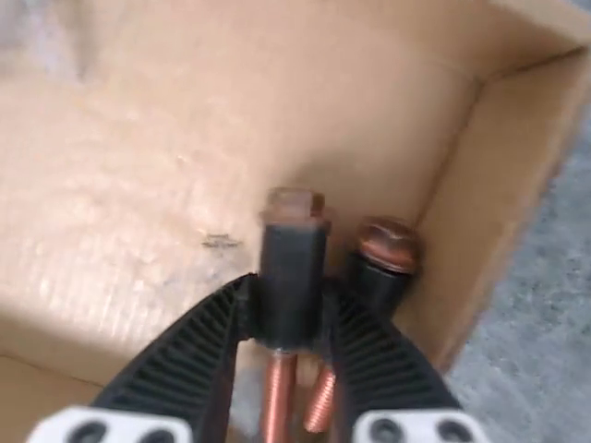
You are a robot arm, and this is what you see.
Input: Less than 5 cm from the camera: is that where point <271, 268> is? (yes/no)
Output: no
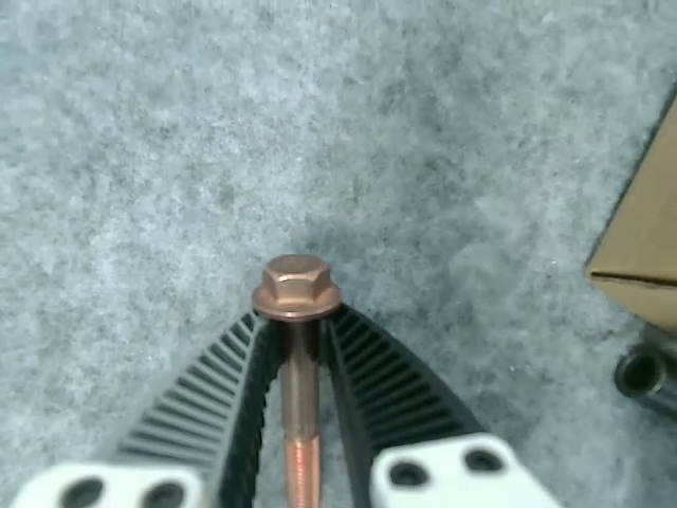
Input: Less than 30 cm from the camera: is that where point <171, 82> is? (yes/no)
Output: yes
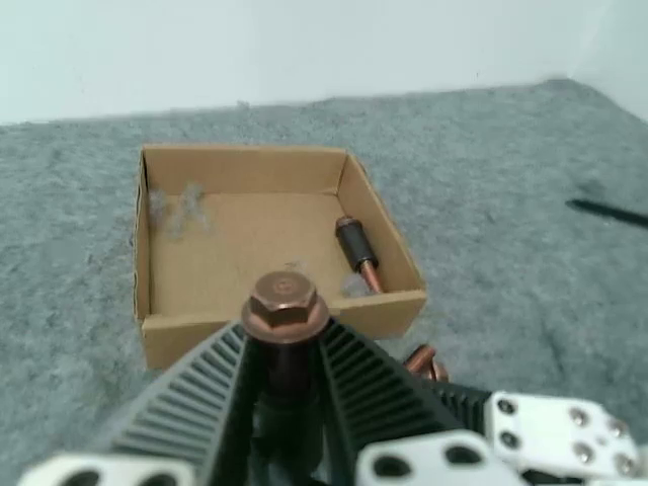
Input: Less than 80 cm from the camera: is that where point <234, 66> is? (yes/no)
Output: yes
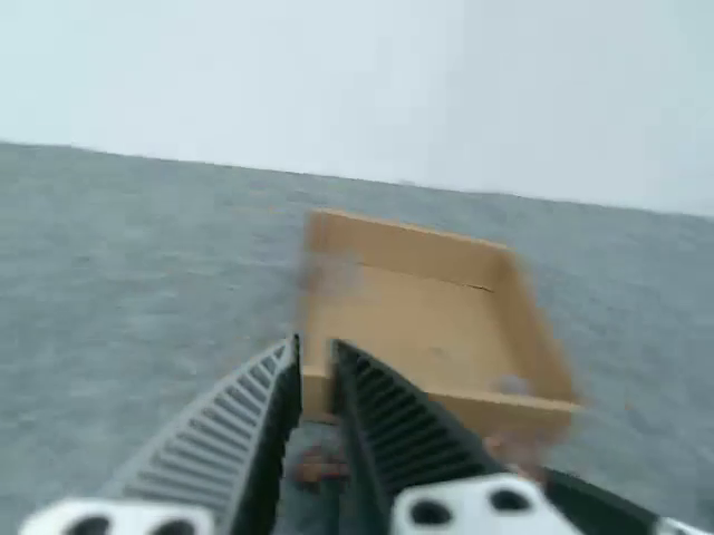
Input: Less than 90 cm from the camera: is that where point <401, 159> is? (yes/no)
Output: yes
